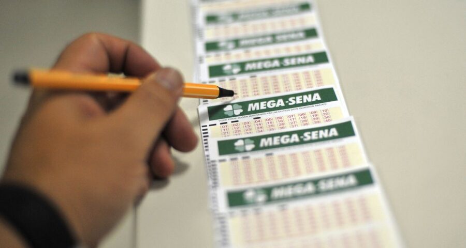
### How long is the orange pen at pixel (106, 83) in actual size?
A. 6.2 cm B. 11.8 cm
B

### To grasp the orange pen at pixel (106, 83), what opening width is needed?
0.8 cm.

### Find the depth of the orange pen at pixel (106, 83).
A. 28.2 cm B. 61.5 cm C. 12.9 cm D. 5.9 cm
A

